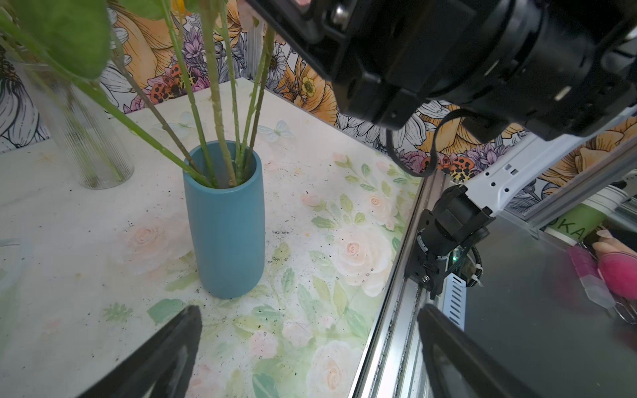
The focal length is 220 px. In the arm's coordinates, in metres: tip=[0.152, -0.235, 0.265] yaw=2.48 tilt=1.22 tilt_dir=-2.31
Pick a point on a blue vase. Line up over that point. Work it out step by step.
Blue vase: at (226, 213)
Where the gripper would land: (265, 381)
Error right in the image ≈ -0.064 m
Error up in the image ≈ 0.101 m
Image right, in the arm's axes = (cos(yaw), sin(yaw)) = (cos(2.48), sin(2.48)) = (-0.789, 0.614)
Image up, in the arm's axes = (-sin(yaw), cos(yaw)) = (-0.614, -0.789)
Move = error right × image right + error up × image up = -0.064 × (-0.789, 0.614) + 0.101 × (-0.614, -0.789) = (-0.012, -0.119) m
Goal = tip + move = (0.152, -0.235) + (-0.012, -0.119) = (0.140, -0.354) m
Length of the move = √((-0.012)² + (-0.119)²) = 0.120 m
Already lined up (within 0.02 m)? 0.120 ≥ 0.02, so no
